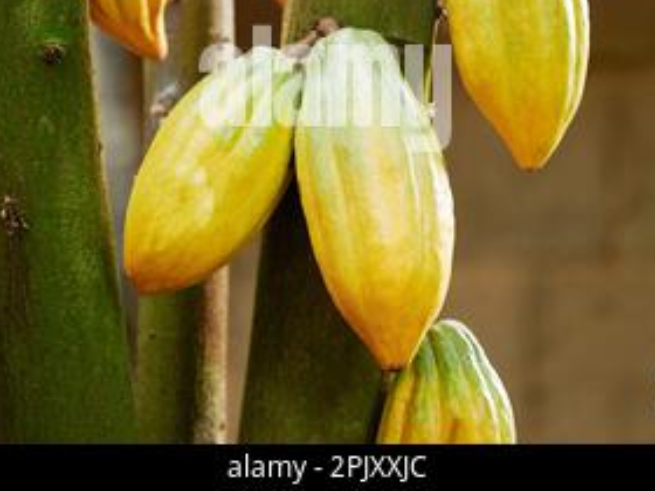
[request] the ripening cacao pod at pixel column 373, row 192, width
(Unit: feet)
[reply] 0.2
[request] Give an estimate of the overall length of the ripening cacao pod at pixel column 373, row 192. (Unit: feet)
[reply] 0.5
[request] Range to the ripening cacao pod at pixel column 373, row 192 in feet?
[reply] 4.3
